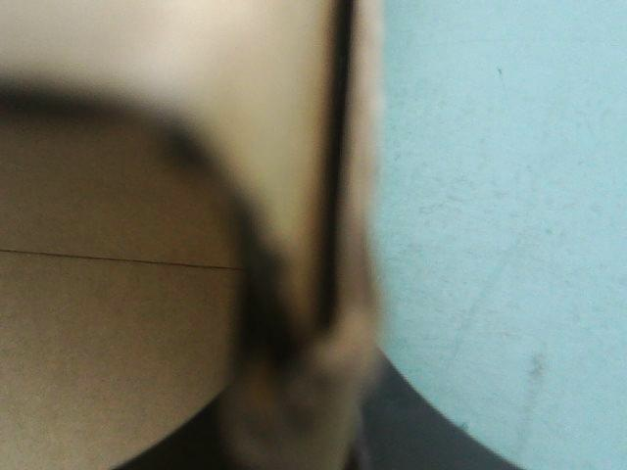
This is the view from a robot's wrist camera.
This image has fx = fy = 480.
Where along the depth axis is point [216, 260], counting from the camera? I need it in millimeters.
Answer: 228 millimeters
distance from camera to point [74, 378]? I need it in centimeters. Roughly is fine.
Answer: 21 centimeters
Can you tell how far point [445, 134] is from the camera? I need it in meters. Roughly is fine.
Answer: 0.24 meters
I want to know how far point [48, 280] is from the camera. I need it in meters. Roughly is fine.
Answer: 0.23 meters
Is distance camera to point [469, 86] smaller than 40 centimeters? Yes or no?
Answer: yes
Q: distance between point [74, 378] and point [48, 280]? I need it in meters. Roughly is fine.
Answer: 0.05 meters
